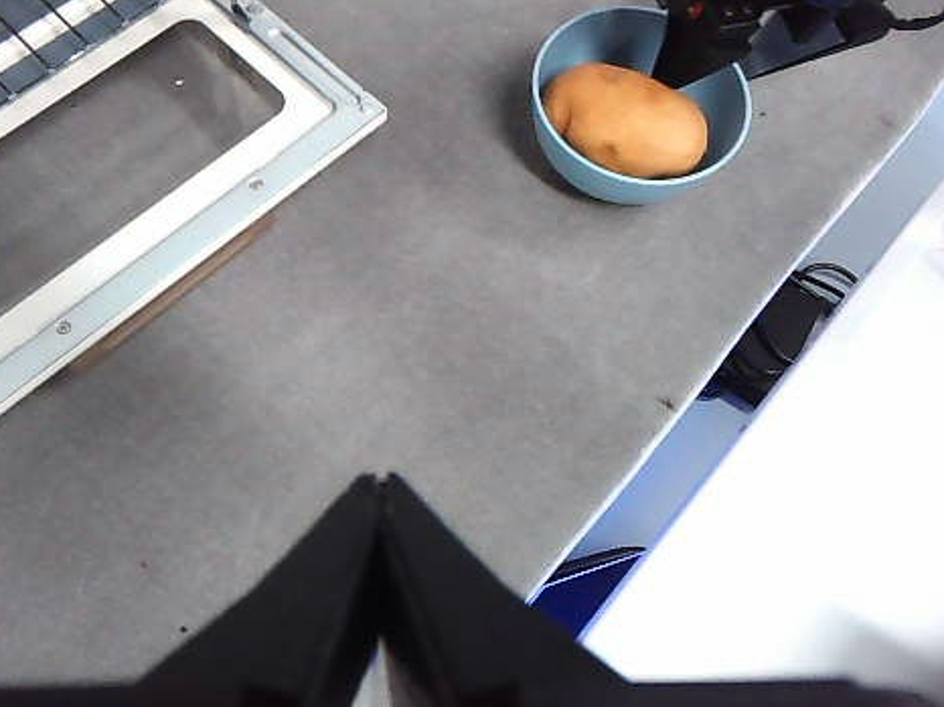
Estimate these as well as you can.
[request] Would lining up on the potato at column 628, row 118 mean heading right?
[reply] yes
